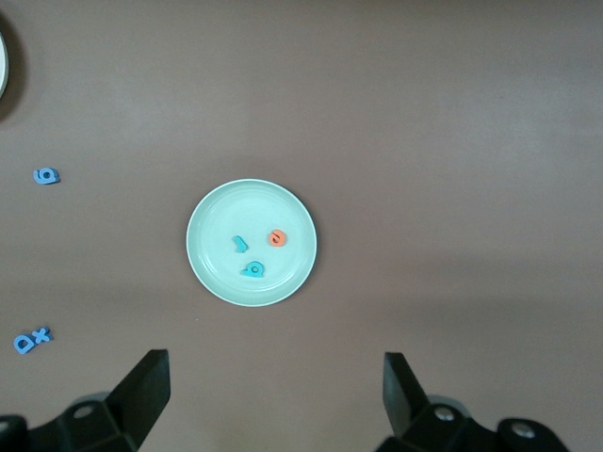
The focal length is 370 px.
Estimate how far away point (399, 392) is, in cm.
12.2
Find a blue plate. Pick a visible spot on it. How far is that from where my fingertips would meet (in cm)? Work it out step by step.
Where the fingertips would meet: at (279, 360), depth ≈ 16.4 cm
Blue plate: at (246, 209), depth ≈ 56.8 cm
Ahead = object depth − fingertip depth = 56.8 − 16.4 = 40.4 cm
Right of the fingertips ≈ -7.8 cm
Down from the fingertips ≈ -8.8 cm
Total distance = √(ahead² + right² + down²) = √(40.4² + (-7.8)² + (-8.8)²) = 42.1 cm
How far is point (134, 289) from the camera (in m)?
0.60
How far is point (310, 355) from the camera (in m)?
0.61
